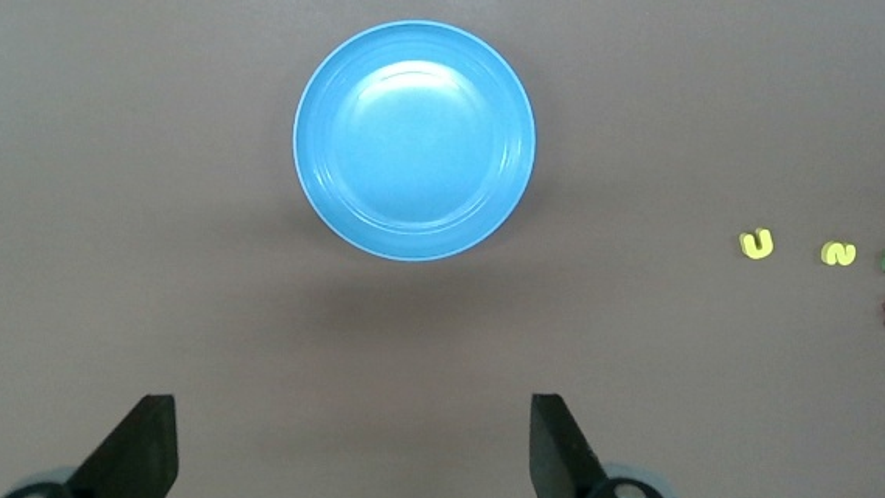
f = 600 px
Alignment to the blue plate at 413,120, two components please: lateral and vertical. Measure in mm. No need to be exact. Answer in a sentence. For a straight-on approach to the blue plate at 413,120, shift the end effector 27 millimetres right and 82 millimetres up.
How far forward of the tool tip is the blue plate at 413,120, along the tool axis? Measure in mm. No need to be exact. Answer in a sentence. Depth-wise, along the approach, the blue plate at 413,120 lies in front of the fingers by 351 millimetres.
